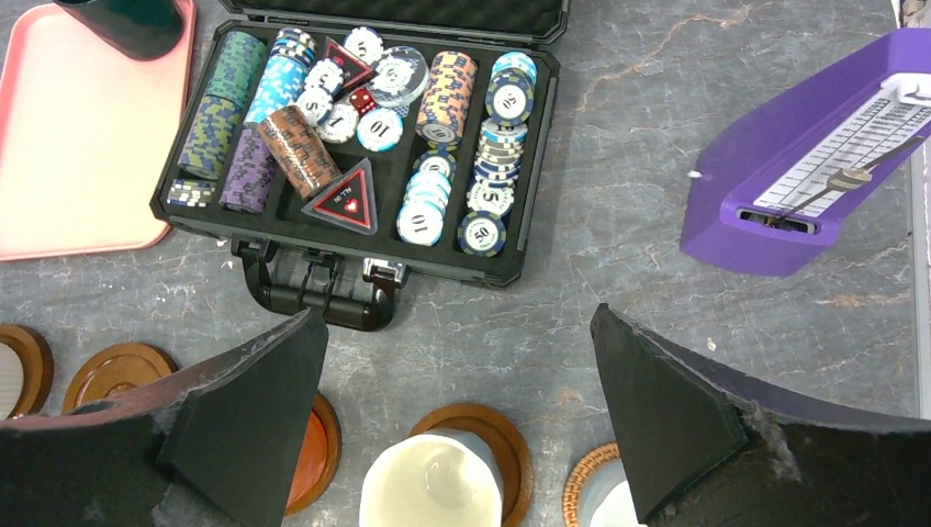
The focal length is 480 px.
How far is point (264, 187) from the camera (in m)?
0.40
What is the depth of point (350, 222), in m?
0.40
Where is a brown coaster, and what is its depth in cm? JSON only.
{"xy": [480, 419], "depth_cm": 38.2}
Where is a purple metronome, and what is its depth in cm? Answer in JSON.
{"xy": [806, 154], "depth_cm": 28.1}
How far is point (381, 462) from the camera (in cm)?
27.8
